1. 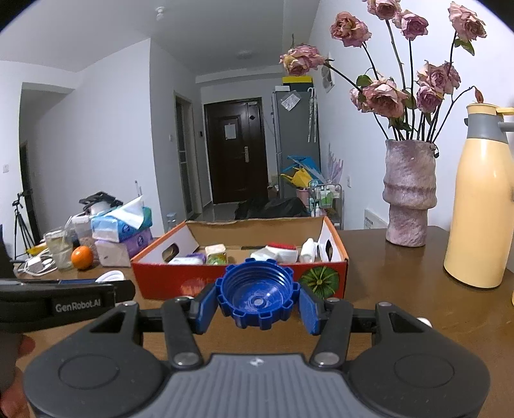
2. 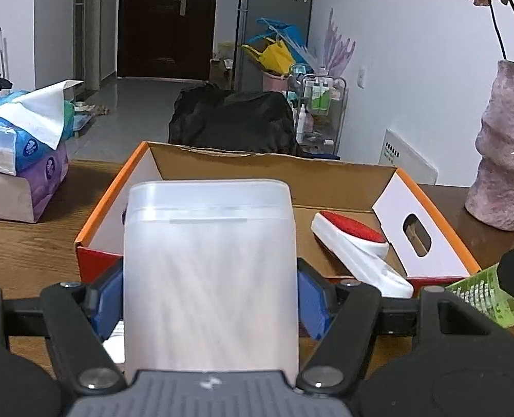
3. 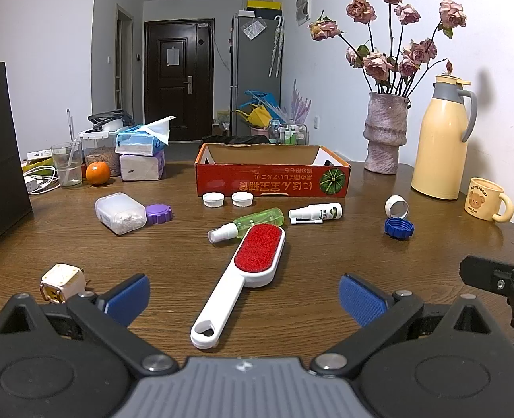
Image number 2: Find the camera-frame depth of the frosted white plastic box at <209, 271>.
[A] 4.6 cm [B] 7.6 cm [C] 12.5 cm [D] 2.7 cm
[C] 12.5 cm

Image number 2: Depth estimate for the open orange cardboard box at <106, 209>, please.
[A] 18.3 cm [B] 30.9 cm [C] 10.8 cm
[B] 30.9 cm

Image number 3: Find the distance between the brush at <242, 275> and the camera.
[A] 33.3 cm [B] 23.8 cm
[A] 33.3 cm

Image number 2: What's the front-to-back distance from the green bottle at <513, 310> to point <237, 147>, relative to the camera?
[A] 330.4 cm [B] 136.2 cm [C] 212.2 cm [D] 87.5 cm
[B] 136.2 cm

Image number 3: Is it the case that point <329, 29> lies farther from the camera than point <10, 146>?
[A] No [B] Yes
[B] Yes

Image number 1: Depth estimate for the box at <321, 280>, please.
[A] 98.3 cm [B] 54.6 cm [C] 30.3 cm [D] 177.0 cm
[C] 30.3 cm

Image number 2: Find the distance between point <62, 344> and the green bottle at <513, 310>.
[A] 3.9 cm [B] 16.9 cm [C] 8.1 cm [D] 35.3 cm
[B] 16.9 cm

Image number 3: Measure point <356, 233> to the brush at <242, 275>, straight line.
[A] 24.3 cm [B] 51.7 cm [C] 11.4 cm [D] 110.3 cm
[A] 24.3 cm

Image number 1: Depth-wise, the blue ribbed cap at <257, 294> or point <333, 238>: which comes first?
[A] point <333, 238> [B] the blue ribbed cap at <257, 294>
[B] the blue ribbed cap at <257, 294>

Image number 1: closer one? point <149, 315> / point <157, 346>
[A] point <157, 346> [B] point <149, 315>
[B] point <149, 315>

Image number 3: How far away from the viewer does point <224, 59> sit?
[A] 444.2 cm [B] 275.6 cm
[A] 444.2 cm

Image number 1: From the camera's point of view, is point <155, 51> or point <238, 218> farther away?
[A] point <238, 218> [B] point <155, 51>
[B] point <155, 51>

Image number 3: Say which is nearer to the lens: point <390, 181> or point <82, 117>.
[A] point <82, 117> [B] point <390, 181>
[B] point <390, 181>

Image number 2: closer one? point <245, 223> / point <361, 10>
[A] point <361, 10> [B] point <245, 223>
[B] point <245, 223>

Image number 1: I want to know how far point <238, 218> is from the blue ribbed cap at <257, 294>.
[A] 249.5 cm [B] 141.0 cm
[B] 141.0 cm

